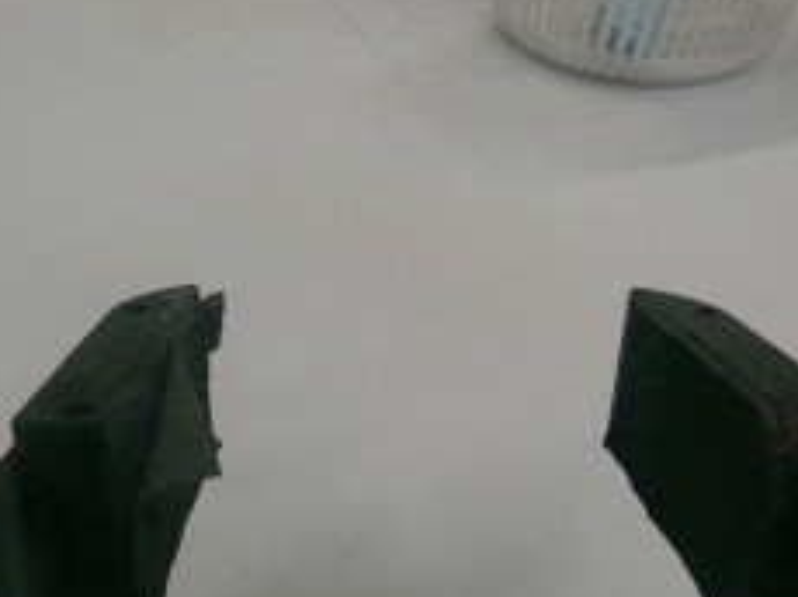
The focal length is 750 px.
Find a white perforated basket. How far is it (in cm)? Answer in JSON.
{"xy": [643, 29], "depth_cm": 27.4}
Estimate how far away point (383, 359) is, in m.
0.186
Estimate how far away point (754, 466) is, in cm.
8.0
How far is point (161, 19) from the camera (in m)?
0.306
